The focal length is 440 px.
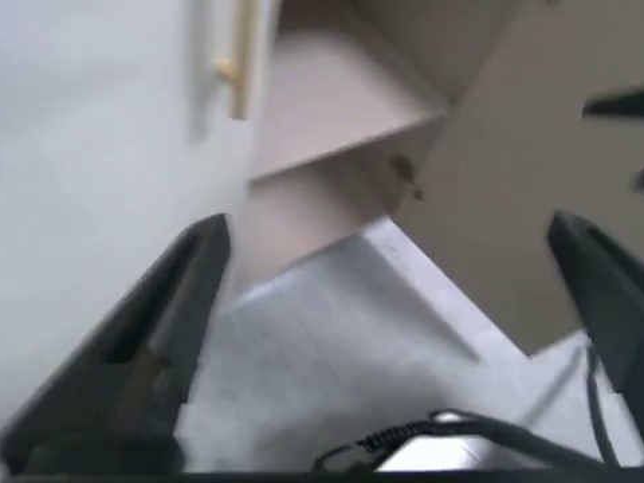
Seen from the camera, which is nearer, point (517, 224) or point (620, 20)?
point (620, 20)

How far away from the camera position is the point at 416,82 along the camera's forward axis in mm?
711

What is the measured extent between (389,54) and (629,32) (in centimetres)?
36.5

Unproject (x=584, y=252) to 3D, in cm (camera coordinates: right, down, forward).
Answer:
(6.9, 0.3, 11.0)

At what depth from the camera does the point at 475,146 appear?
0.70 meters

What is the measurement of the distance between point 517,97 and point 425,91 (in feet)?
0.49

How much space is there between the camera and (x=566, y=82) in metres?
0.54

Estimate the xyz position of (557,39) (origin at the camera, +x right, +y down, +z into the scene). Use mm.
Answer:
(299, -258, 533)

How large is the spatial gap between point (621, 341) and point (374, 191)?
2.863ft

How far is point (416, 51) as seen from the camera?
28.51 inches

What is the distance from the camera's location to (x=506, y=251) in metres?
0.74

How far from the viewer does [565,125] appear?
56.7 centimetres

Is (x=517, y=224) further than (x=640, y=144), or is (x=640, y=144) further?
(x=517, y=224)

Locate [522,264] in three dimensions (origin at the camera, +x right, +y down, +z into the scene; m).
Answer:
(0.348, 0.040, 0.731)

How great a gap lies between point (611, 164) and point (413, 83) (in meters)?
0.32

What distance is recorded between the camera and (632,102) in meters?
0.31

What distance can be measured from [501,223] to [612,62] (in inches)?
11.76

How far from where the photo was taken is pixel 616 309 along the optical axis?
9.5 centimetres

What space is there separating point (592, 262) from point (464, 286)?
79.5 centimetres

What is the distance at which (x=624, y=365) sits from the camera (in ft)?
0.30
